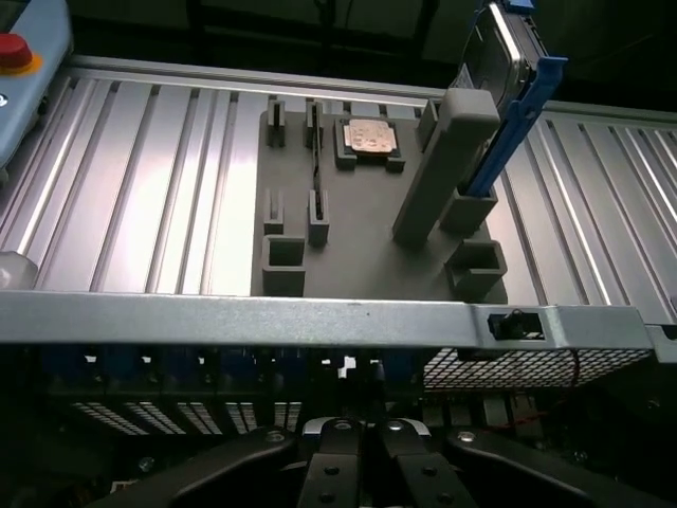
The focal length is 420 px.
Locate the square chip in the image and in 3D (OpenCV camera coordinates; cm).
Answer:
(369,139), at (3.1, -11.7, 40.7)

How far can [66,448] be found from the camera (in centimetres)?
18.2

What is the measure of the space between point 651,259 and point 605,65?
1399 millimetres

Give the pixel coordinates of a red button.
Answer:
(13, 48)

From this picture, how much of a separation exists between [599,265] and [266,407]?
0.347m

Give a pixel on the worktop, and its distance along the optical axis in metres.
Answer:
[139, 180], 0.372 metres

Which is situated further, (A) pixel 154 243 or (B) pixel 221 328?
(A) pixel 154 243

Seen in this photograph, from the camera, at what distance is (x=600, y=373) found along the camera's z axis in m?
0.229

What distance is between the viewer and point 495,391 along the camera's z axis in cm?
24.8

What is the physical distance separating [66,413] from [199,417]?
55 millimetres

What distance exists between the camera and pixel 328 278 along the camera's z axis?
1.110ft

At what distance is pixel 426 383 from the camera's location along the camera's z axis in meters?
0.226

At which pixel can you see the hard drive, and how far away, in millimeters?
(497,54), 291 millimeters

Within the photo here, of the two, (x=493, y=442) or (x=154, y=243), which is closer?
(x=493, y=442)

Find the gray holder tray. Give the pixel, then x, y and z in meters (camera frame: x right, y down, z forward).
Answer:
[370,222], at (0.030, -0.033, 0.375)

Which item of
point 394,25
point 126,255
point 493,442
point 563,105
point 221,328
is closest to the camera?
point 493,442

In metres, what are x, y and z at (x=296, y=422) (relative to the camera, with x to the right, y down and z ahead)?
(-0.021, 0.084, 0.213)

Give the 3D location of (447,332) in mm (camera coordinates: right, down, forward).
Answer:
(37, 25, 139)

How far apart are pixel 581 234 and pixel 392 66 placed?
1315mm

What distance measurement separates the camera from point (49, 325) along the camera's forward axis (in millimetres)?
124

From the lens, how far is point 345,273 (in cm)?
34.3

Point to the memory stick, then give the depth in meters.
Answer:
(318, 170), 0.375 meters

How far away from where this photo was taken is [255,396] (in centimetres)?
16.5
